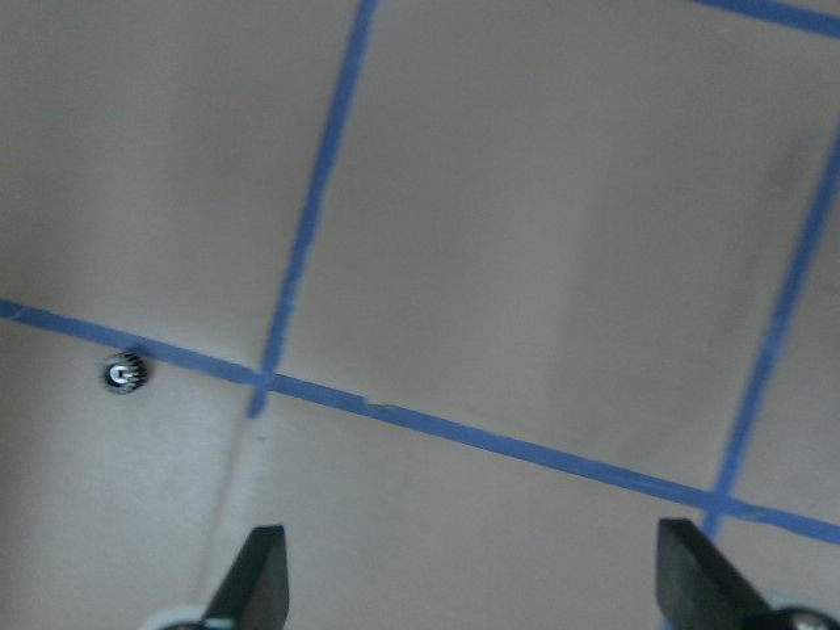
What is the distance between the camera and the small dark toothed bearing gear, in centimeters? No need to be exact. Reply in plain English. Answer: The camera's distance to the small dark toothed bearing gear comes out to 32 centimetres.
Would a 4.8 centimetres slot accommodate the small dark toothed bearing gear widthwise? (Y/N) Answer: Y
